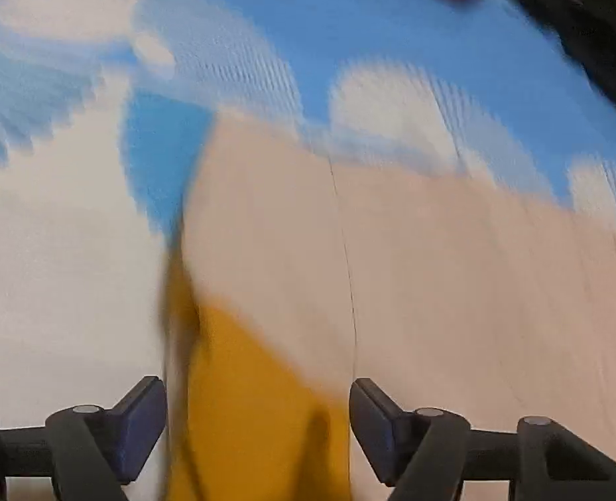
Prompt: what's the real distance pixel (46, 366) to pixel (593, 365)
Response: 32.1 cm

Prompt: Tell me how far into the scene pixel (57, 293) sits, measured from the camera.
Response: 19.0 cm

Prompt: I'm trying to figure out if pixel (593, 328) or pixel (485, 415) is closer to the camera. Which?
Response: Pixel (485, 415)

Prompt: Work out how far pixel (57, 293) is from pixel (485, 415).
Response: 21.0 cm

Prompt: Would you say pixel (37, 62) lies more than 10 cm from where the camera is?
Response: Yes

